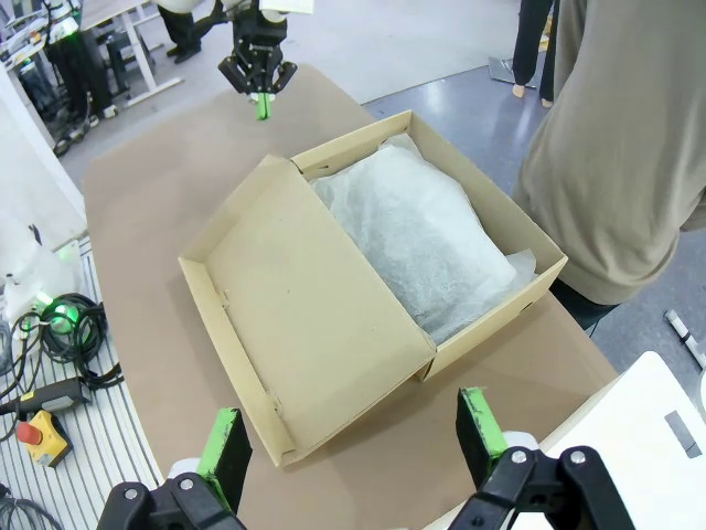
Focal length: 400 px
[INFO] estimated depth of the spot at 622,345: 112.7 cm
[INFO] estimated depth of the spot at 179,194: 71.7 cm
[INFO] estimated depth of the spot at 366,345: 41.1 cm
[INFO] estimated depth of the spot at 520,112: 180.5 cm
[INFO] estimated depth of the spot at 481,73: 200.4 cm
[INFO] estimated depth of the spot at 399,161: 52.0 cm
